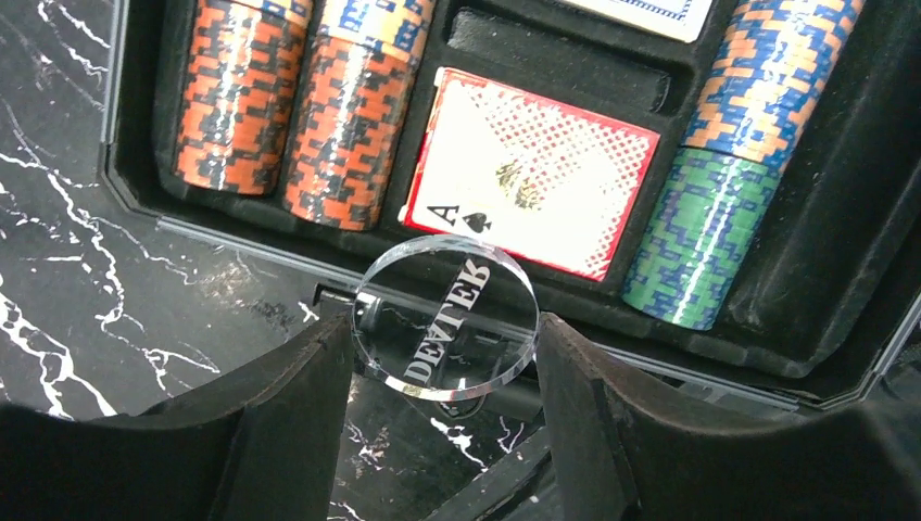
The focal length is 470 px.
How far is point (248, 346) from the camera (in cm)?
24.6
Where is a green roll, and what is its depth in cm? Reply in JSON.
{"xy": [720, 187], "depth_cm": 17.4}
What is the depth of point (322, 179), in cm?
17.6
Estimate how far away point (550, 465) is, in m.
0.267
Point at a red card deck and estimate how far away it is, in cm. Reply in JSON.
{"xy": [532, 167], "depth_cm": 19.1}
